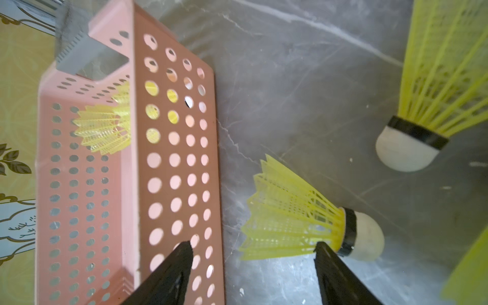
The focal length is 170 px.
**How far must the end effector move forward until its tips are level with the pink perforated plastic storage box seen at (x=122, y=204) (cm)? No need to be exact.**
13 cm in the pointing direction.

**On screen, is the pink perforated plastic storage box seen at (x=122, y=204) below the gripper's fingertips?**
No.

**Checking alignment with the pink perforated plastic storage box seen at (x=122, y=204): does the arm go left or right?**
The answer is left.

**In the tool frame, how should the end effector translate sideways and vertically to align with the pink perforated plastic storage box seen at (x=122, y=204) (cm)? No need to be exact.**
Move the gripper 19 cm left and 9 cm down.

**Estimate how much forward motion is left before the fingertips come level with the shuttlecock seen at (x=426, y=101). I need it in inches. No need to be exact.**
Approx. 1 in.

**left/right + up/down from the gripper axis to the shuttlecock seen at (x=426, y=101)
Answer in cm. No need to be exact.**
The alignment correction needed for the shuttlecock seen at (x=426, y=101) in the gripper frame is 9 cm right and 7 cm up.

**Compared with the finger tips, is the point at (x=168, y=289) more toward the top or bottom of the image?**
The point at (x=168, y=289) is nearer the bottom of the image than the finger tips.

